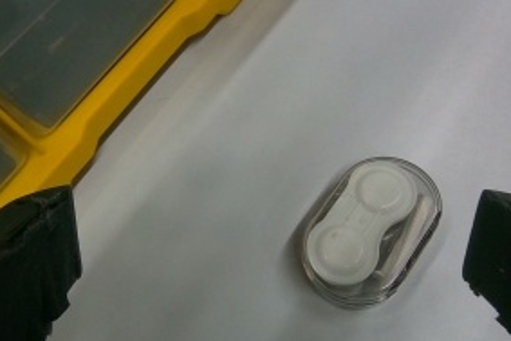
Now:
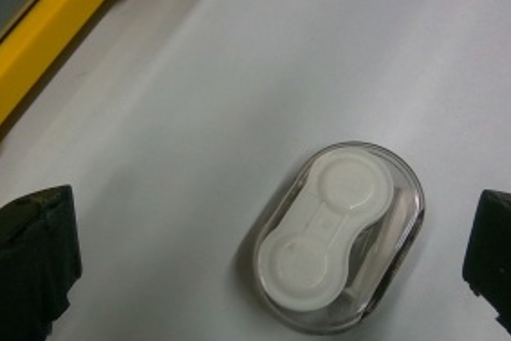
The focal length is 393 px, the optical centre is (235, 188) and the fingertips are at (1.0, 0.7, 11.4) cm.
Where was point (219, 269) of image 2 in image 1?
[273, 254]
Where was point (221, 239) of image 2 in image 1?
[275, 229]
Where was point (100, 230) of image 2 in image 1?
[175, 219]
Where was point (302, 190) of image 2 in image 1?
[343, 192]
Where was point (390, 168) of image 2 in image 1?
[415, 179]
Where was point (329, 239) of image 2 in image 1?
[364, 230]
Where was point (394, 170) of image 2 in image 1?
[418, 180]
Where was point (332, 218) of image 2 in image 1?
[366, 214]
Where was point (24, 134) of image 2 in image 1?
[116, 144]
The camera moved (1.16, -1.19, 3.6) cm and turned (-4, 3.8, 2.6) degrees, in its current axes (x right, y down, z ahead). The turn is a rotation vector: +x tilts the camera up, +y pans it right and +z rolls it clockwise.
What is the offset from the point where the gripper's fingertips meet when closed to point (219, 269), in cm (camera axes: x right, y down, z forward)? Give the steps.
In image 1: (273, 254)
Lens distortion: small
Without the rotation = (273, 254) rotated by (4, -3.8, -2.6) degrees = (249, 225)
Parallax in y = 225 - 269 = -44 px
Pixels from centre = 225 - 188 = 37 px
Depth = (focal length * move down - pixels from centre * move ahead) / parallax = (393 * (-1.19) - 37 * 3.6) / (-44) = (-467.67 - 133.2) / (-44) = -600.87 / (-44) = 13.7 cm
Right of the camera = (x - centre x) * depth / focal length = (219 - 235) * 13.7 / 393 = -0.6 cm
Down from the camera = (y - centre y) * depth / focal length = (269 - 188) * 13.7 / 393 = 2.8 cm
From the fingertips = (right, down, depth) - fingertips = (-0.6, 2.8, 13.7) - (1.0, 0.7, 11.4) = (-1.6, 2.1, 2.3) cm
Between the fingers? no
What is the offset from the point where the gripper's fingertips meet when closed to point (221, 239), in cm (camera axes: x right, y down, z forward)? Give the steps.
In image 1: (275, 229)
Lens distortion: small
Without the rotation = (275, 229) rotated by (4, -3.8, -2.6) degrees = (250, 200)
Parallax in y = 200 - 239 = -39 px
Pixels from centre = 200 - 188 = 12 px
Depth = (focal length * move down - pixels from centre * move ahead) / parallax = (393 * (-1.19) - 12 * 3.6) / (-39) = (-467.67 - 43.2) / (-39) = -510.87 / (-39) = 13.1 cm
Right of the camera = (x - centre x) * depth / focal length = (221 - 235) * 13.1 / 393 = -0.5 cm
Down from the camera = (y - centre y) * depth / focal length = (239 - 188) * 13.1 / 393 = 1.7 cm
From the fingertips = (right, down, depth) - fingertips = (-0.5, 1.7, 13.1) - (1.0, 0.7, 11.4) = (-1.5, 1.0, 1.7) cm
Between the fingers? maybe
